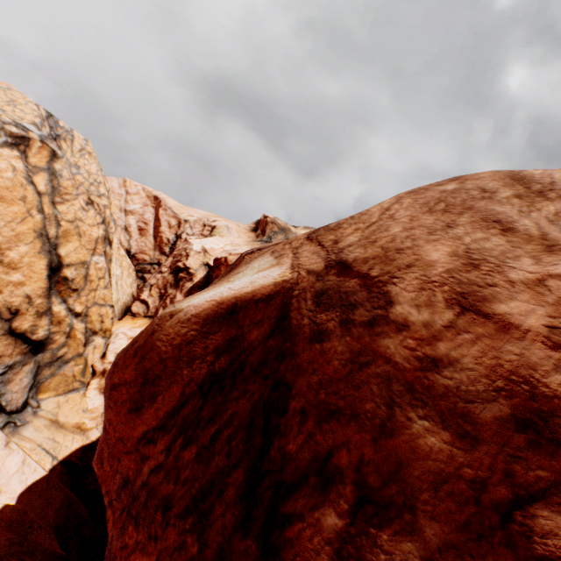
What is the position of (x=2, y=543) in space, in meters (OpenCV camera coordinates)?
(-6.50, 6.13, 6.55)

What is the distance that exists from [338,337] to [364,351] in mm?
252

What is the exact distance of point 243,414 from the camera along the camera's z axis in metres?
2.96

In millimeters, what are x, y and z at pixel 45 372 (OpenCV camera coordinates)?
(-16139, 6341, 19234)

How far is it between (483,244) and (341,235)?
57.3 inches

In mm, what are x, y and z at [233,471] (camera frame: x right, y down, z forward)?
(-460, 1872, 2754)

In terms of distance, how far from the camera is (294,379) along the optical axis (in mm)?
2586

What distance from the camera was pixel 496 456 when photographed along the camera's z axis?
1.71 metres

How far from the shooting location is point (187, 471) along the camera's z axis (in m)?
3.06

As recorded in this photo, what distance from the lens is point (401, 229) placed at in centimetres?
307

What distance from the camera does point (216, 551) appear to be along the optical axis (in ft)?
8.21

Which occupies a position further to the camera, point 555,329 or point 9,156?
point 9,156

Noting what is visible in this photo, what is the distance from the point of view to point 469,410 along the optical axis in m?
1.82

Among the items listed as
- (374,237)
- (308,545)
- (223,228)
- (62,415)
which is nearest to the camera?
(308,545)

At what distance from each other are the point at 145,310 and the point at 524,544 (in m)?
30.8

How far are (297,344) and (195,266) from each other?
27430 millimetres

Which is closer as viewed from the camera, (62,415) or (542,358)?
(542,358)

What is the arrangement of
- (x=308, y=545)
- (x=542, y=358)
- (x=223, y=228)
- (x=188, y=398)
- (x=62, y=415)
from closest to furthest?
1. (x=542, y=358)
2. (x=308, y=545)
3. (x=188, y=398)
4. (x=62, y=415)
5. (x=223, y=228)

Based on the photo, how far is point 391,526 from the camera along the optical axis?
6.23 ft

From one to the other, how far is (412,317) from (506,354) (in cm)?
60

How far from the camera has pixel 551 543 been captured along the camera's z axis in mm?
1527

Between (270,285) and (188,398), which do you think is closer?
(270,285)

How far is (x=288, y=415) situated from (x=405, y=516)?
1066mm
